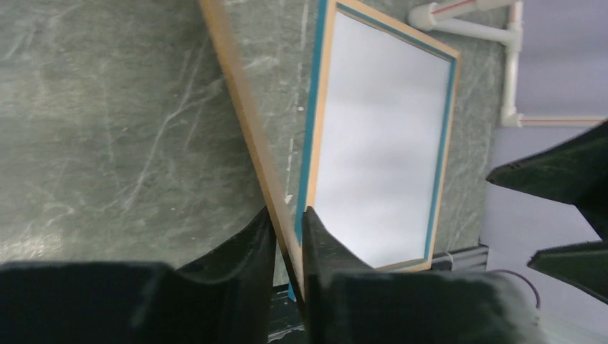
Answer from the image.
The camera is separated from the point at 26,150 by 27 centimeters.
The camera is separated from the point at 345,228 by 51 centimeters.
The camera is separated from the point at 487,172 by 77 centimeters.
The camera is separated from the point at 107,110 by 30 centimeters.
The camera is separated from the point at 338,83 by 46 centimeters.
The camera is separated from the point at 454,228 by 71 centimeters.
